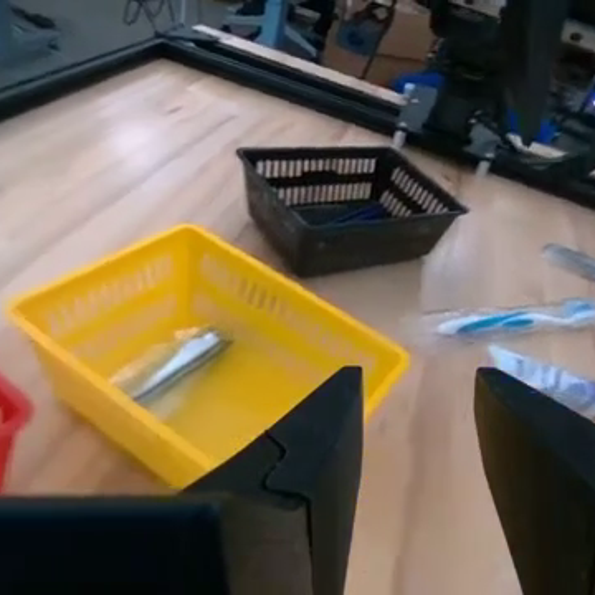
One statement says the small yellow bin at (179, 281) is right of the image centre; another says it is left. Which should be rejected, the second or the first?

The first

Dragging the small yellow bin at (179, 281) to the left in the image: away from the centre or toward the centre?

Away from the centre

